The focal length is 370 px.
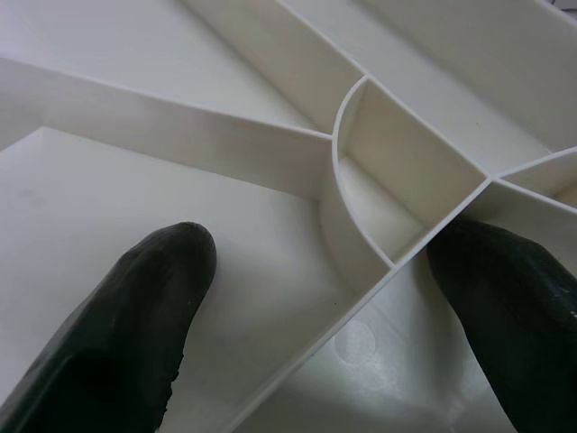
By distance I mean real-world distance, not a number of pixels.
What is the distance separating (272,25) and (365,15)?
0.06 m

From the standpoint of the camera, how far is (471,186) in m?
0.08

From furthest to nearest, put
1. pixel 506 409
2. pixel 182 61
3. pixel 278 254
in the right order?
pixel 182 61, pixel 278 254, pixel 506 409

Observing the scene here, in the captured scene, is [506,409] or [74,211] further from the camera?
[74,211]

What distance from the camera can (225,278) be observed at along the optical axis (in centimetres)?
10.4

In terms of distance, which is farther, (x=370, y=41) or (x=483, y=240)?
(x=370, y=41)

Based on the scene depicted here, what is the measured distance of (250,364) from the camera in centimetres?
9.0

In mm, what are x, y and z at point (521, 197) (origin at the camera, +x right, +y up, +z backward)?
(52, 4, -83)

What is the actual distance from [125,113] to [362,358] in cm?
10.1

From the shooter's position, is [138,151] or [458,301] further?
[138,151]

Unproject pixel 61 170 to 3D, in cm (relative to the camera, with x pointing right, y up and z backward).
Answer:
(-8.0, 1.6, -12.5)

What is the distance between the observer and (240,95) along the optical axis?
14.1 cm

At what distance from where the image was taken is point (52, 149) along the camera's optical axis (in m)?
0.13

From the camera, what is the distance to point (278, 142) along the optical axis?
0.324 feet

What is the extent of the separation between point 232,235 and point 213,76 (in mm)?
73

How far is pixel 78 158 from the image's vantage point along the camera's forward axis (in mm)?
127

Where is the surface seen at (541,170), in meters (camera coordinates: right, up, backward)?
(0.062, 0.011, -0.091)

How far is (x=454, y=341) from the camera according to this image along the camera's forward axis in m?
0.09

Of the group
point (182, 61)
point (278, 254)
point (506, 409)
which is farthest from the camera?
point (182, 61)

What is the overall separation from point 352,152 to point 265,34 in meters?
0.06

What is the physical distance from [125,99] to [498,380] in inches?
4.85

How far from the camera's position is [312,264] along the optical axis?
10.3cm

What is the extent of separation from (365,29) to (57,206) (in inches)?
5.57
